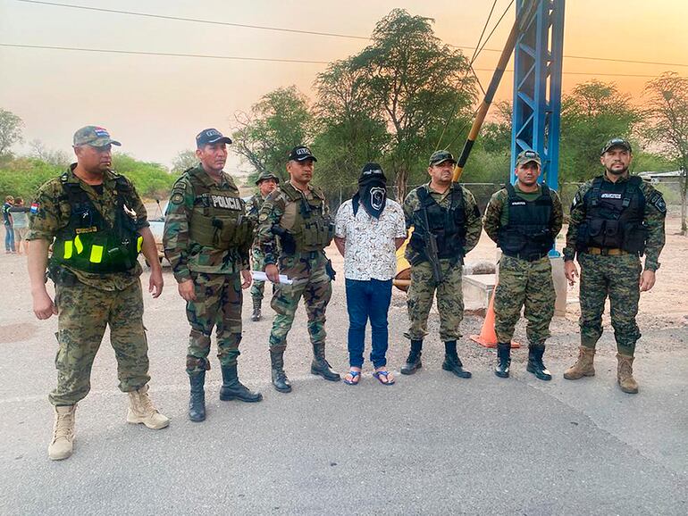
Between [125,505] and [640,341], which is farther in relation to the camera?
[640,341]

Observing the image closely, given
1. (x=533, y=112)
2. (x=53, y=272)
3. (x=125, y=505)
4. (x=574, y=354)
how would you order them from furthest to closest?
(x=533, y=112)
(x=574, y=354)
(x=53, y=272)
(x=125, y=505)

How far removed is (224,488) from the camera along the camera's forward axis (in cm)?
244

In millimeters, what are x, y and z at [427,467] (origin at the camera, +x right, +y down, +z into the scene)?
(474, 1188, 2625)

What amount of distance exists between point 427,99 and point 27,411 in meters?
17.5

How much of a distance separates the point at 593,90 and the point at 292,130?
1612 cm

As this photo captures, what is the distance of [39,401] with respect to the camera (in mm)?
3502

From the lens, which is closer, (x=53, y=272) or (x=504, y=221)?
(x=53, y=272)

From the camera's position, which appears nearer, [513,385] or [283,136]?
[513,385]

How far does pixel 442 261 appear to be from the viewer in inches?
156

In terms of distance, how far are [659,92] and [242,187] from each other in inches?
878

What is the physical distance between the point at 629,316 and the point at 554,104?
3.21 metres

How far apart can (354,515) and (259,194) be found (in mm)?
4841

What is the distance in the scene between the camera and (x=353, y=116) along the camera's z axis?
61.3ft

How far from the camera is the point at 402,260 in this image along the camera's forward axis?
7.01 metres

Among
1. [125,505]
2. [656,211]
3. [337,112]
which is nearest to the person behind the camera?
[125,505]

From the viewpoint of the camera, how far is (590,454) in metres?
2.75

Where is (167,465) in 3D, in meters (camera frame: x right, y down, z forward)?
(-1.01, 1.19, 2.65)

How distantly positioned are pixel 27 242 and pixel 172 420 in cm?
147

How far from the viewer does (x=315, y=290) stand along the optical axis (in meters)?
3.84

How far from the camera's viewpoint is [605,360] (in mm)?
4297

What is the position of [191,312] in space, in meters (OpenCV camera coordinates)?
(-1.08, 0.39, 3.28)

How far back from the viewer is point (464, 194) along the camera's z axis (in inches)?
159
